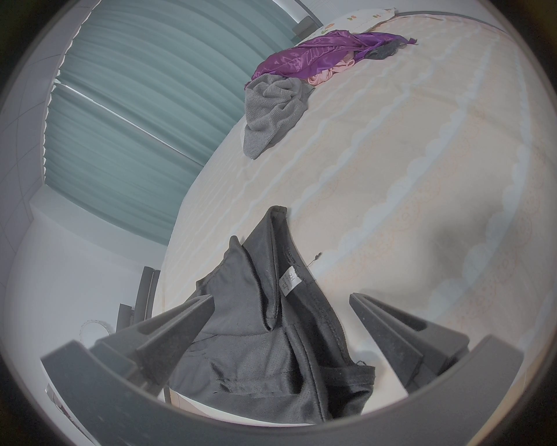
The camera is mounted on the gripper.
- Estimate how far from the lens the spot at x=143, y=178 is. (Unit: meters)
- 1.345 meters.
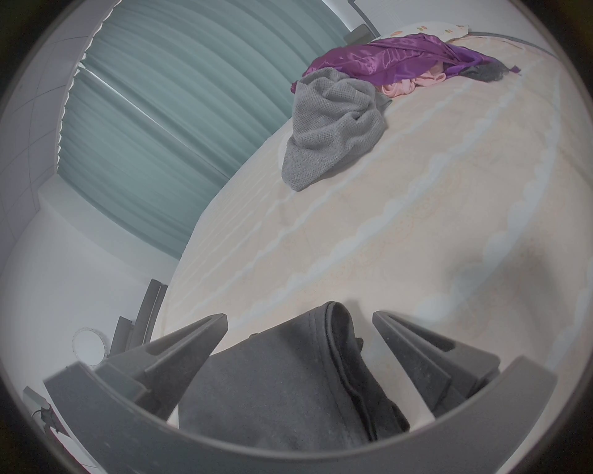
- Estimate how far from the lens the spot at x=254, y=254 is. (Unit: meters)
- 0.235 meters.
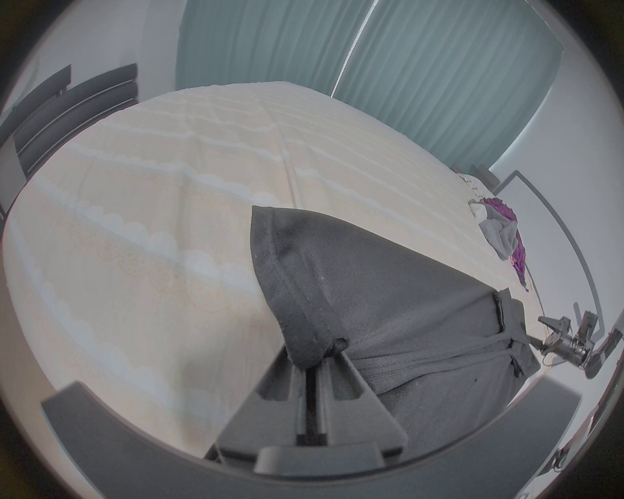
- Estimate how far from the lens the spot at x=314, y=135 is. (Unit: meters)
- 0.273 meters.
